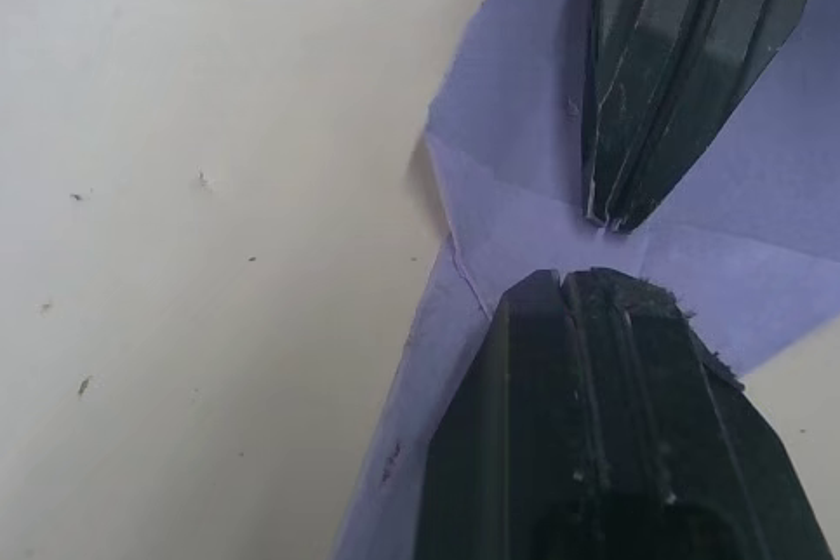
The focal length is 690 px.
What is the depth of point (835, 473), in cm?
9.9
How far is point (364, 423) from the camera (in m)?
0.09
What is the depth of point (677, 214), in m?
0.11
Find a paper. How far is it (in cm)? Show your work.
Position in the image: (771, 239)
Edges: (450, 223), (837, 312)
Size in pixels = √((837 − 450)² + (312 − 223)²) = 397 px
Actual size ≈ 6.3 cm
Distance from the camera = focal length × actual size / size in pixels = 690 × 6.3 / 397 = 10.9 cm
